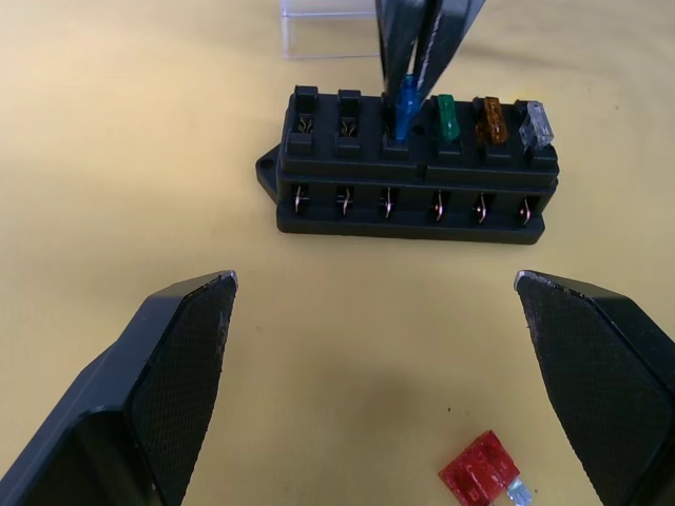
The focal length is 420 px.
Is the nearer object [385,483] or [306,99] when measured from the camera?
[385,483]

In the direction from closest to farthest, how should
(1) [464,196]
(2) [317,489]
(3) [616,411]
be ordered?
1. (3) [616,411]
2. (2) [317,489]
3. (1) [464,196]

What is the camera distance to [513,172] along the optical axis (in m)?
0.144

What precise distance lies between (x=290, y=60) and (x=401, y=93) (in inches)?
3.97

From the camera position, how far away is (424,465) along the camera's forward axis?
11.5 cm

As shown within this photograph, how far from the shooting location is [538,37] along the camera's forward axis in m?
0.243

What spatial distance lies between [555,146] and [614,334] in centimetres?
15.0

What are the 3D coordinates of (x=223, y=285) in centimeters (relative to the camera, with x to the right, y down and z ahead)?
(-2.6, 0.8, 9.6)

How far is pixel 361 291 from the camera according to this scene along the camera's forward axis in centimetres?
14.8

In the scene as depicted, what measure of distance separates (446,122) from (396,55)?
0.095 ft

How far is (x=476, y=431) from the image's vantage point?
0.119 metres

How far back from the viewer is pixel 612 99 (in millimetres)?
214

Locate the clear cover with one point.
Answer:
[328,34]

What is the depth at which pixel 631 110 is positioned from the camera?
0.210m

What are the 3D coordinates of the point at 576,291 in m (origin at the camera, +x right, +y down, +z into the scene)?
(0.045, 0.008, 0.080)

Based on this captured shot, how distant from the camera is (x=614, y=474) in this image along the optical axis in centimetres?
6.9

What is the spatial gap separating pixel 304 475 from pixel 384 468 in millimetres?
22

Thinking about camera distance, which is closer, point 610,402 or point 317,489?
point 610,402
